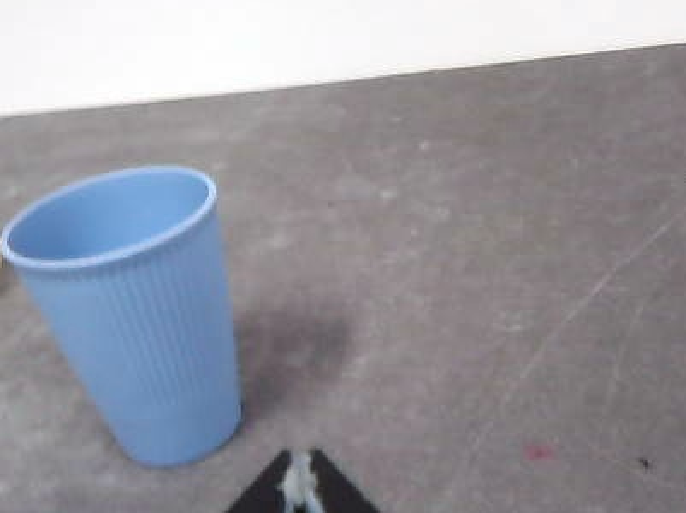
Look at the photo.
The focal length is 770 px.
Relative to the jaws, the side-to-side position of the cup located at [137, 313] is 5.7cm left.
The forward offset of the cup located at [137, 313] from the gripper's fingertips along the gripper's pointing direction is 14.0cm.
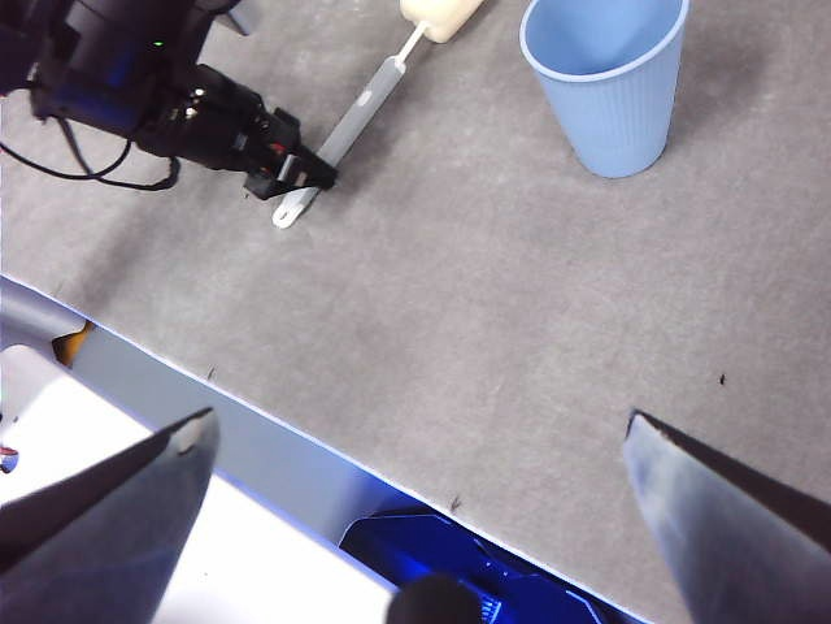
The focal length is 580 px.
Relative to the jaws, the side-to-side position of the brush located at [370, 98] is 4.4cm left.
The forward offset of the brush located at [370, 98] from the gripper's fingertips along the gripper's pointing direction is 39.3cm.
